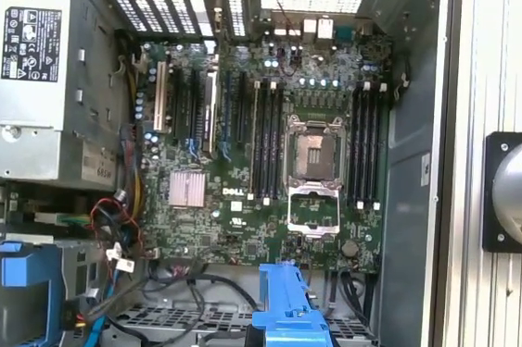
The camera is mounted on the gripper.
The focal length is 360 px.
Query: will need to grip the motherboard, how wide is it
(A) 1220 mm (B) 769 mm (C) 485 mm (D) 306 mm
Result: (D)
Query: How far away from the viewer does the blue bracket at (35, 267) sit?
(A) 205 mm (B) 341 mm (C) 569 mm
Result: (B)
Query: Could you work out the distance between the blue bracket at (35, 267) and the motherboard at (262, 133)?
(A) 471 mm (B) 1233 mm (C) 762 mm (D) 291 mm
Result: (D)
